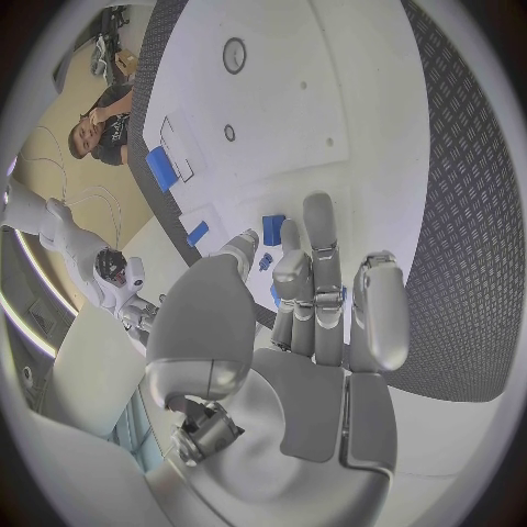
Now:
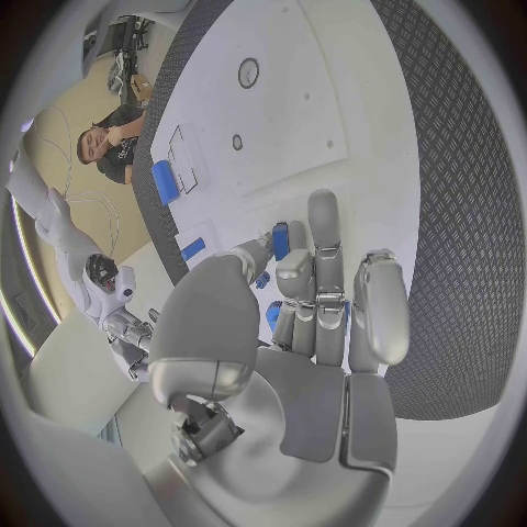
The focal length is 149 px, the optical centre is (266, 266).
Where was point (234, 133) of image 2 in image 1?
[225, 123]
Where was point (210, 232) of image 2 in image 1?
[212, 216]
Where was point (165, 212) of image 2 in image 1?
[166, 194]
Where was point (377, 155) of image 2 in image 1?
[382, 157]
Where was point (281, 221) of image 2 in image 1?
[280, 213]
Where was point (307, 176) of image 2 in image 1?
[306, 171]
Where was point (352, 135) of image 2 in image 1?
[356, 132]
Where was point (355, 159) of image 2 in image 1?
[357, 159]
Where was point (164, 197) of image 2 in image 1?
[162, 184]
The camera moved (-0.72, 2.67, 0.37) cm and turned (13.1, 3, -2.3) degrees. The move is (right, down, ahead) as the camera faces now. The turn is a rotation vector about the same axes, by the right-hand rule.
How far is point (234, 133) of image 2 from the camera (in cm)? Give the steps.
Same point in image 1: (225, 123)
Lens distortion: too large to triangulate
Estimated depth ≈ 12.1 cm
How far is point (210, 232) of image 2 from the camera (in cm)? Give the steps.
Same point in image 1: (212, 216)
Lens distortion: too large to triangulate
Estimated depth ≈ 21.4 cm
